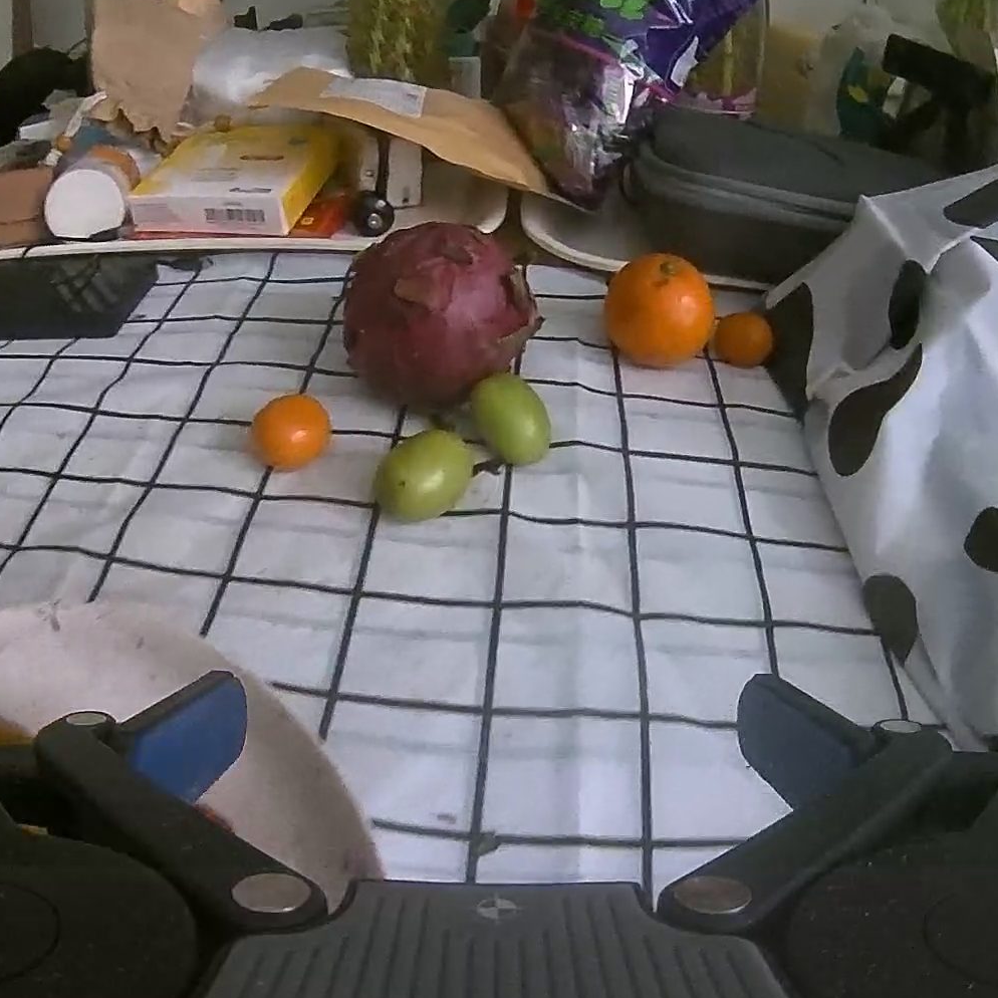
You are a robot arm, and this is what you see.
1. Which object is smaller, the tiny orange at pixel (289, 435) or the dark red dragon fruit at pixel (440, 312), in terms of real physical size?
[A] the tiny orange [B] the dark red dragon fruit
A
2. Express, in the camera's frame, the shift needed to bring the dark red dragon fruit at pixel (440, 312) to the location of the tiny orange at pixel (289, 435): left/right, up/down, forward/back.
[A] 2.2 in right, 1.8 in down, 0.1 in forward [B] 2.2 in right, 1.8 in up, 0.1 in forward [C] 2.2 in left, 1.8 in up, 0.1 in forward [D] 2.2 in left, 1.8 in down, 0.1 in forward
D
